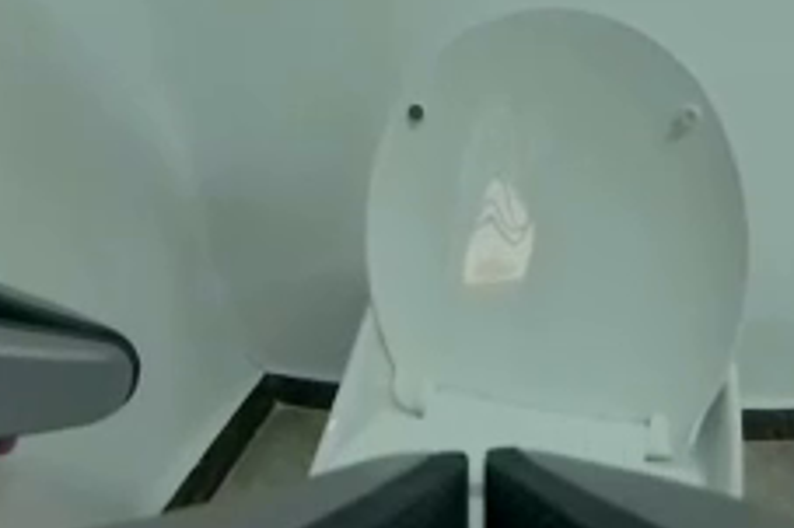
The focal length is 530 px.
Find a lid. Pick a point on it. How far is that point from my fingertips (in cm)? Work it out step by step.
Where the fingertips would meet: at (440, 436), depth ≈ 10.7 cm
Lid: at (561, 229), depth ≈ 48.0 cm
Ahead = object depth − fingertip depth = 48.0 − 10.7 = 37.3 cm
Right of the fingertips ≈ 8.8 cm
Down from the fingertips ≈ -1.6 cm
Straight-line distance = √(ahead² + right² + down²) = √(37.3² + 8.8² + (-1.6)²) = 38.4 cm
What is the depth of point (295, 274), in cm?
96.2
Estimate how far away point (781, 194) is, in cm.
72.3
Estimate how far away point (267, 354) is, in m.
1.070
